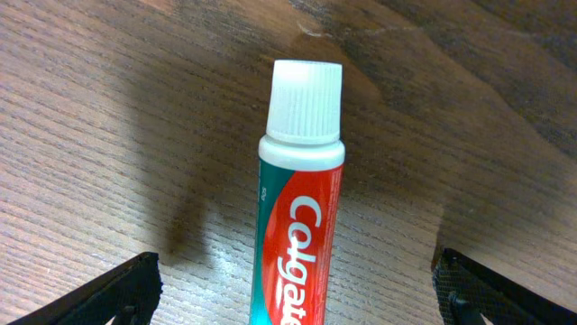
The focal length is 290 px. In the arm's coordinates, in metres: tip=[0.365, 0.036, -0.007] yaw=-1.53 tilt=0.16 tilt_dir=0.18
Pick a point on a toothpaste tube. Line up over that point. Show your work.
Toothpaste tube: at (301, 148)
Where the gripper would land: (288, 266)
Offset right in the image ≈ 0.004 m
Offset up in the image ≈ 0.044 m
Image right, in the arm's axes = (cos(yaw), sin(yaw)) = (cos(-1.53), sin(-1.53)) = (0.041, -0.999)
Image up, in the arm's axes = (-sin(yaw), cos(yaw)) = (0.999, 0.041)
Move = offset right × image right + offset up × image up = 0.004 × (0.041, -0.999) + 0.044 × (0.999, 0.041) = (0.044, -0.002) m
New position = tip + move = (0.365, 0.036) + (0.044, -0.002) = (0.409, 0.034) m
Distance to move = √(0.044² + (-0.002)²) = 0.044 m
Already lined up (within 0.02 m)? 0.044 ≥ 0.02, so no
